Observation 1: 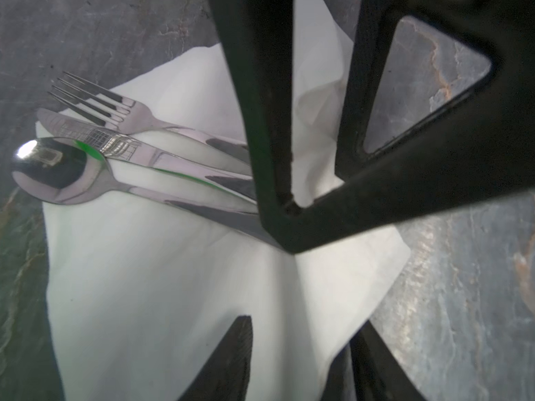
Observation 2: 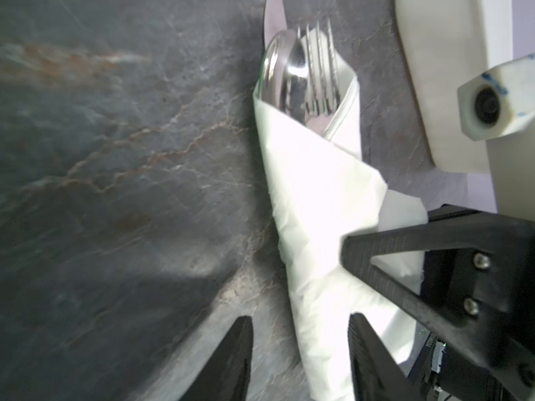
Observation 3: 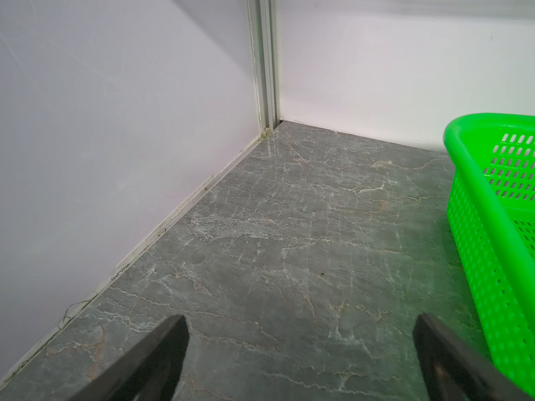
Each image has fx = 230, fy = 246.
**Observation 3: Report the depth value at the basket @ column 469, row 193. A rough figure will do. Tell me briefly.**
Around 15 centimeters.

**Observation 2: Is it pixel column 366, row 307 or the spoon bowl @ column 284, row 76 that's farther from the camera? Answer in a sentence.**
Pixel column 366, row 307 sits farther back.

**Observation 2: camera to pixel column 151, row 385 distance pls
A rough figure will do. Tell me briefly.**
Approximately 10 centimeters.

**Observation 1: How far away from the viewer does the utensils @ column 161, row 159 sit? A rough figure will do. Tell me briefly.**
Maybe 14 centimeters.

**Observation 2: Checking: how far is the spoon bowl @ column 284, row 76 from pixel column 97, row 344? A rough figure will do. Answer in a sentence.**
It comes to 12 centimeters.

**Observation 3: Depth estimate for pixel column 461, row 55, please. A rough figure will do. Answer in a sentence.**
I'd estimate 29 centimeters.

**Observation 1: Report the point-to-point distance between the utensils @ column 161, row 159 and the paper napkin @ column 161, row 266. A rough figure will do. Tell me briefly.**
About 6 centimeters.

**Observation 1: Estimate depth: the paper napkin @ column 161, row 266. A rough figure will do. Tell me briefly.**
13 centimeters, roughly.

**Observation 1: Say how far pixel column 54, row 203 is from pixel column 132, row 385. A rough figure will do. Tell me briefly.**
10 centimeters

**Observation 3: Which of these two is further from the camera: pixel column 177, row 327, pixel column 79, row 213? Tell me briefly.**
Probably pixel column 79, row 213.

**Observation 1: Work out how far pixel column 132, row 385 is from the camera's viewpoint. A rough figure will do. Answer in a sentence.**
The camera is 11 centimeters from pixel column 132, row 385.

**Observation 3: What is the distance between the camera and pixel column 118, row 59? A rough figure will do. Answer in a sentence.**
Pixel column 118, row 59 sits about 24 centimeters away.

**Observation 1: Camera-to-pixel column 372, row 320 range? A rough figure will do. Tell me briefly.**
Around 10 centimeters.

